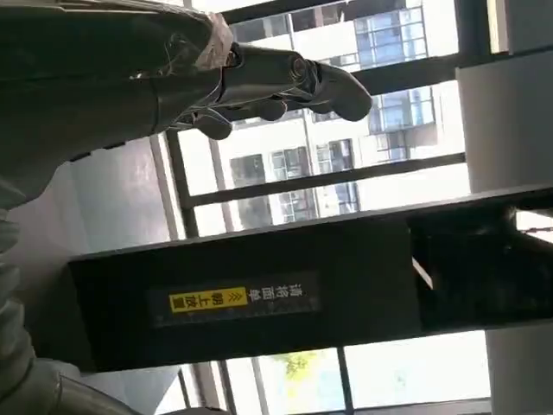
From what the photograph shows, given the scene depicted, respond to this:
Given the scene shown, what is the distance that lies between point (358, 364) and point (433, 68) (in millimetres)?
2004

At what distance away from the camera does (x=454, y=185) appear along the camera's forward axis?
2341mm

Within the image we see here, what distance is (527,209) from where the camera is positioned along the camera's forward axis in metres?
0.377

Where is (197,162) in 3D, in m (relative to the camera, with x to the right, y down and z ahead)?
(-0.539, -0.303, 2.521)

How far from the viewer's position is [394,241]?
39.6 centimetres

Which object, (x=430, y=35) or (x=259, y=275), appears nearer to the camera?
(x=259, y=275)

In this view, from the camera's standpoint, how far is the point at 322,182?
96.14 inches

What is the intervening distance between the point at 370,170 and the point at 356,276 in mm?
2069

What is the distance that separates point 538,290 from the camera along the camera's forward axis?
384 millimetres

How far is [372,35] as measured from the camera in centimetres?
228.5

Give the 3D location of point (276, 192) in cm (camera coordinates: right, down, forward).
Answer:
(-0.4, -10.1, 249.1)

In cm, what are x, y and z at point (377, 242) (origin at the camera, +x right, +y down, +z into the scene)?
(10.8, 3.8, 39.8)

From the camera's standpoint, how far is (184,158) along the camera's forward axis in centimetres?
252.6

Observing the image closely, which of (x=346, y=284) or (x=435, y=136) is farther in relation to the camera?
(x=435, y=136)

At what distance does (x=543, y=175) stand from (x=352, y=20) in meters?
1.433

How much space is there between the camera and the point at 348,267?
1.328ft

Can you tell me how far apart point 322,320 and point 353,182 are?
2.089 m

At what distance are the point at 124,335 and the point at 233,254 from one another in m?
0.171

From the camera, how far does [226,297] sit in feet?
1.392

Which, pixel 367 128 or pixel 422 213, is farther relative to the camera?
pixel 367 128

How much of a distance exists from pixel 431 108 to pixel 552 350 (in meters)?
1.602
